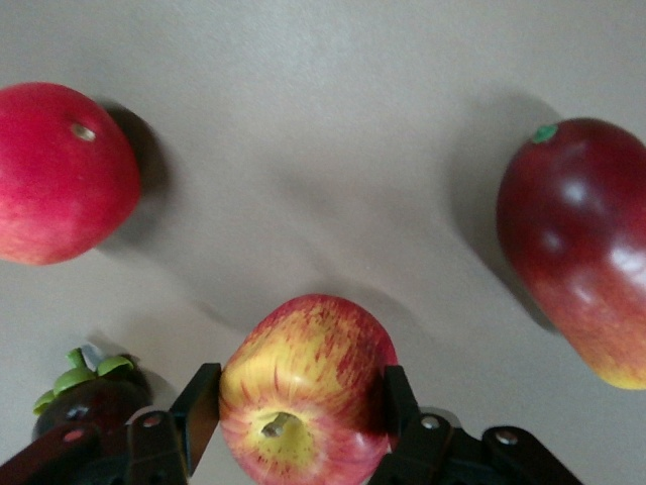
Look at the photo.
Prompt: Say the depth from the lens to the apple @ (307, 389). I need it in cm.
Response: approximately 12.7 centimeters

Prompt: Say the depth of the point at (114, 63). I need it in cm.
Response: approximately 19.2 centimeters

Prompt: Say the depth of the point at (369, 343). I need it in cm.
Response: approximately 14.8 centimeters

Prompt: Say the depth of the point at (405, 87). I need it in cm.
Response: approximately 17.9 centimeters

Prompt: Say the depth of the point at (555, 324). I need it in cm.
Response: approximately 16.8 centimeters

